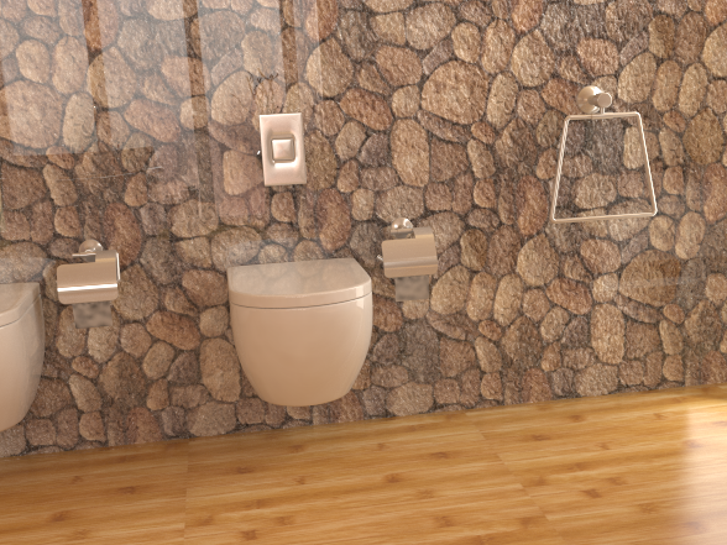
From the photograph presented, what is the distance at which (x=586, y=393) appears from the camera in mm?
3392

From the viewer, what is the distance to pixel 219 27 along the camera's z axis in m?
3.06

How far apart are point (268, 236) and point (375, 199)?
12.8 inches

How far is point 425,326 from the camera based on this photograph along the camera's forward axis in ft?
10.8

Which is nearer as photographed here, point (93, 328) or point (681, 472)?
point (681, 472)

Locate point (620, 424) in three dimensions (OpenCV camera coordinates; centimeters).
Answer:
(75, 44, 314)

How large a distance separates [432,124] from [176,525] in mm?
1342

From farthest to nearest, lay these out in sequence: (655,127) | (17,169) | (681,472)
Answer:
(655,127) → (17,169) → (681,472)

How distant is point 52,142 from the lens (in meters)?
3.05

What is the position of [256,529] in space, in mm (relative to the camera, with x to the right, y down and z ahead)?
(-250, 603, 2568)

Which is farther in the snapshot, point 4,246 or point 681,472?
point 4,246

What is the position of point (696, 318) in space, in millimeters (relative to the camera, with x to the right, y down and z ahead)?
(1050, 144, 3401)

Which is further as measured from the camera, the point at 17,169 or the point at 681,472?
the point at 17,169

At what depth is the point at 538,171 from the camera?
10.7 feet

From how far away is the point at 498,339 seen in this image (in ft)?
10.9

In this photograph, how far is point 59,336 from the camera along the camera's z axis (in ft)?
10.3

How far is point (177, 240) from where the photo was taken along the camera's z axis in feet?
10.3

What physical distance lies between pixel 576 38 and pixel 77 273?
1562mm

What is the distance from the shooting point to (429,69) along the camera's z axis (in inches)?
124

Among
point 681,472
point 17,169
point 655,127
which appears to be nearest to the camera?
point 681,472

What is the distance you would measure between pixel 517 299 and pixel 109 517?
135cm

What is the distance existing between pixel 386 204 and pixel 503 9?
25.7 inches

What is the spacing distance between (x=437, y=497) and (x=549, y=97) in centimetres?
125
